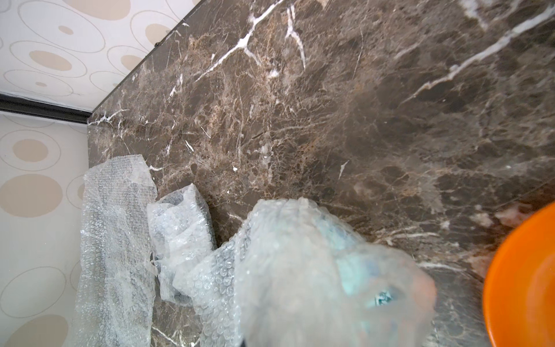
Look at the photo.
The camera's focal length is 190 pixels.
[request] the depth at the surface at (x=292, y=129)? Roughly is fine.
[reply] 0.21 m
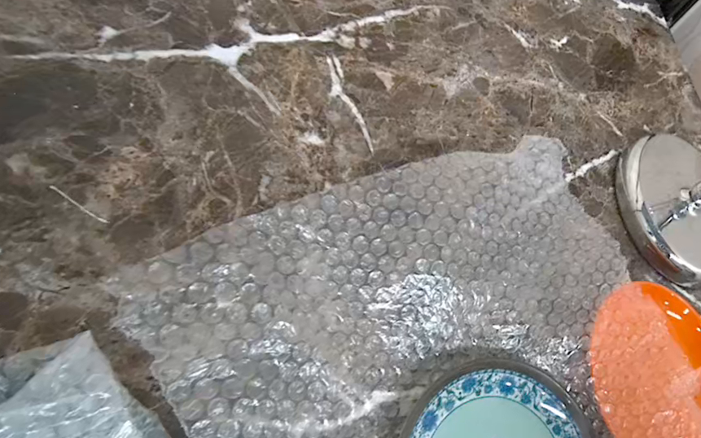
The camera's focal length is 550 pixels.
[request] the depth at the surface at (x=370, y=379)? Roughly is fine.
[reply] 0.32 m
